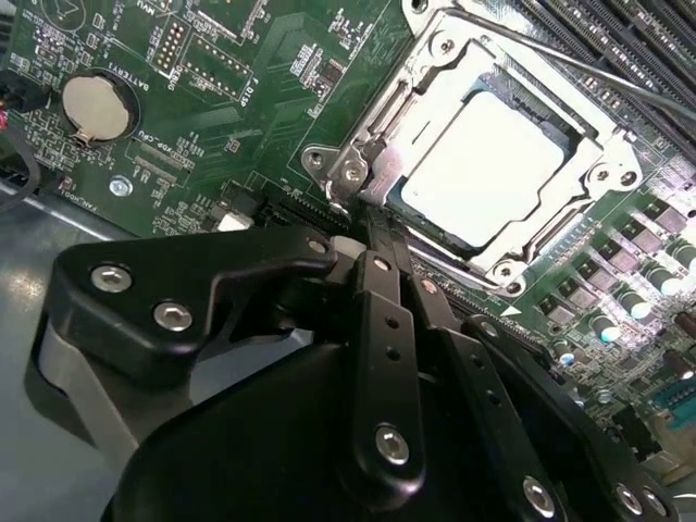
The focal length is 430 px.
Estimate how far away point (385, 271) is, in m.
0.116
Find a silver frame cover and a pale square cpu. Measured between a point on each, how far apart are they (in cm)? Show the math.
Silver frame cover: at (375, 175), depth ≈ 14.2 cm
Pale square cpu: at (484, 163), depth ≈ 13.9 cm
Difference across the image ≈ 3.5 cm
Depth difference = 14.2 - 13.9 = 0.3 cm
Total distance = √(difference across the image² + depth difference²) = √(3.5² + 0.3²) = 3.5 cm
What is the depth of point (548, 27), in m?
0.124
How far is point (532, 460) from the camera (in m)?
0.072
